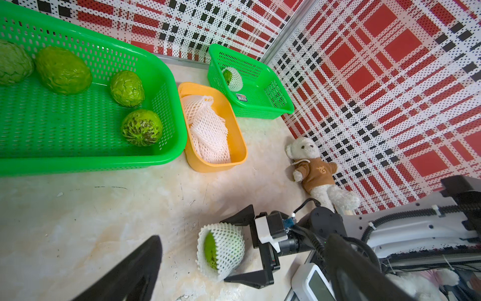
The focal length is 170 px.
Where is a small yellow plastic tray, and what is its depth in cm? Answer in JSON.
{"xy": [188, 88], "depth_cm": 47.0}
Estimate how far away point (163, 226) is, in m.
0.324
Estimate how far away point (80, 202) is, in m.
0.272
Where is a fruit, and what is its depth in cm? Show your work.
Location: (66, 74)
Endpoints: (50, 88), (74, 54)
Span in pixels = sqrt((74 - 50)^2 + (88 - 54)^2) = 42 px
Physical span ≈ 6.9 cm
Depth = focal length * physical span / span in pixels = 170 * 6.9 / 42 = 27.9 cm
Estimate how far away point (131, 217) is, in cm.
30.2
